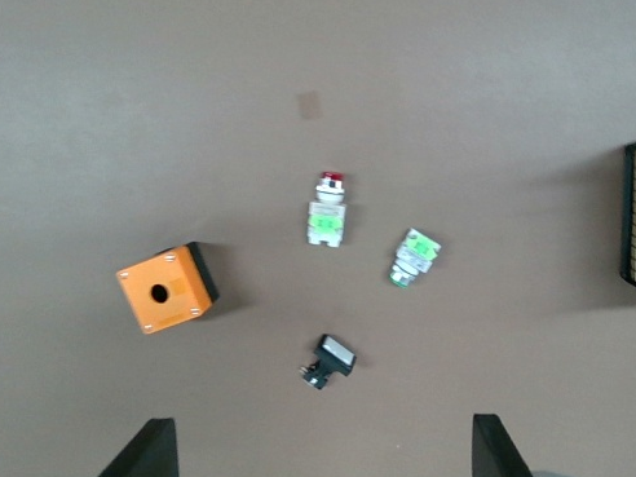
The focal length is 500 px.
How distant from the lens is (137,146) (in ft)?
1.965

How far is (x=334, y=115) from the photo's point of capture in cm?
56.3

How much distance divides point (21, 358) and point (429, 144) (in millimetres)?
580

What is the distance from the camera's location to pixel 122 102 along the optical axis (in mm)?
591

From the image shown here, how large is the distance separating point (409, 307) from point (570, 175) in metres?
0.239

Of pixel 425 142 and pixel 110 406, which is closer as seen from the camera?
pixel 425 142

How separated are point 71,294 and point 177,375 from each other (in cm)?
16.5

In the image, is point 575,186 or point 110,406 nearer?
point 575,186

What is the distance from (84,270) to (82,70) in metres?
0.236

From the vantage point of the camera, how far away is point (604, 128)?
1.732ft

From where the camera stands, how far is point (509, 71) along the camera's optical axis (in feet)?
1.739

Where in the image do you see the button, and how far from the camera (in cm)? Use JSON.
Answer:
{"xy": [328, 210], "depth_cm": 55.9}

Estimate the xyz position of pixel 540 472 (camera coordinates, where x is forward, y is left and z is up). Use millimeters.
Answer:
(615, -285, -299)

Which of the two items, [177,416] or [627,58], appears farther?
[177,416]

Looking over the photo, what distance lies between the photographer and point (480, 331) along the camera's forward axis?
589 millimetres

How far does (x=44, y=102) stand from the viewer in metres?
0.603

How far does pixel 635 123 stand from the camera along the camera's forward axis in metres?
0.522

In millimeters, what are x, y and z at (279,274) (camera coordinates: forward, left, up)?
(607, 44, -43)
